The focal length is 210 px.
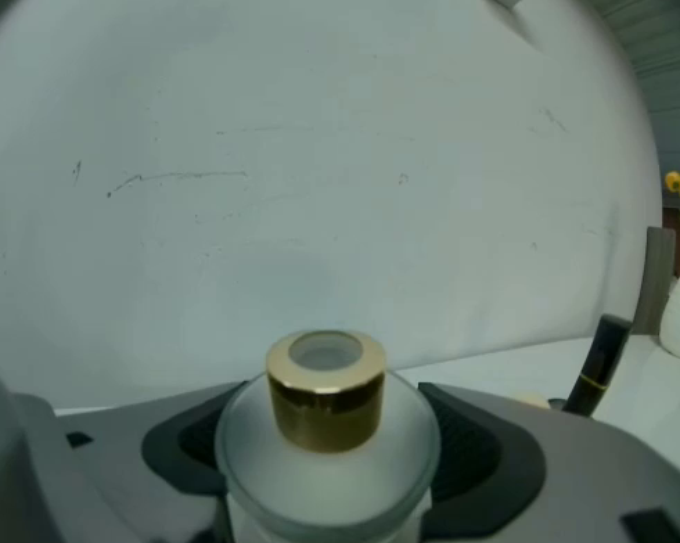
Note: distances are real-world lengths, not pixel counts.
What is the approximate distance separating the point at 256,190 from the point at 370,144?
99 mm

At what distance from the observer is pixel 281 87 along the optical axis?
136mm

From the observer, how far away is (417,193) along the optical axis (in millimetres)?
172

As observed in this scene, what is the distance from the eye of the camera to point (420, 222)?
6.96 inches

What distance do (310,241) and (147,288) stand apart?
15.4 cm

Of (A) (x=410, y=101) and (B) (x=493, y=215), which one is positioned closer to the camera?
(A) (x=410, y=101)

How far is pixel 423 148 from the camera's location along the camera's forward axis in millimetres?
165

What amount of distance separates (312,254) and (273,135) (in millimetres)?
100

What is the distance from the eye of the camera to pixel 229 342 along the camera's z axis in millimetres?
164

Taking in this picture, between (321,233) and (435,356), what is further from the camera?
(435,356)

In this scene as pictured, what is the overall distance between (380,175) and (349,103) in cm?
6.7

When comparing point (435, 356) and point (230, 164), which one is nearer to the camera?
point (230, 164)

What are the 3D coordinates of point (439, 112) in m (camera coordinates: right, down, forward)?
(0.095, -0.149, 0.161)

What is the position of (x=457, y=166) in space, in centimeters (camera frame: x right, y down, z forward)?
(11.2, -9.9, 17.4)

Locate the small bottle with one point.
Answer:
(327, 475)

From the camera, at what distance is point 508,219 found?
0.195m

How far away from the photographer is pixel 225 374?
16.8 cm

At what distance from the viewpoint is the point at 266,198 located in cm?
15.1
